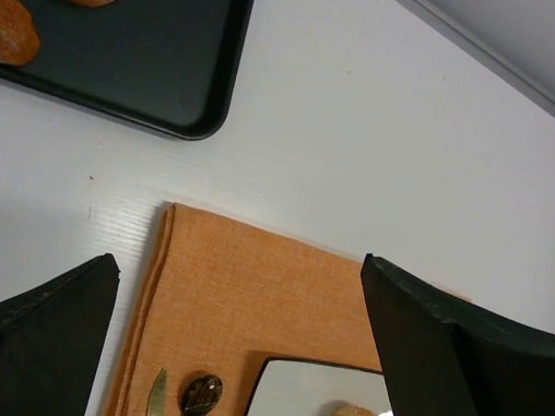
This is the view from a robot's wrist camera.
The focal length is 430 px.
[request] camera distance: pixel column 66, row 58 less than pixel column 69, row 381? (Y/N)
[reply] N.
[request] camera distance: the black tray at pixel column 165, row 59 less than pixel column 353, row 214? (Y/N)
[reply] Y.
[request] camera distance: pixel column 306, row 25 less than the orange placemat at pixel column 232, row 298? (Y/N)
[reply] N.
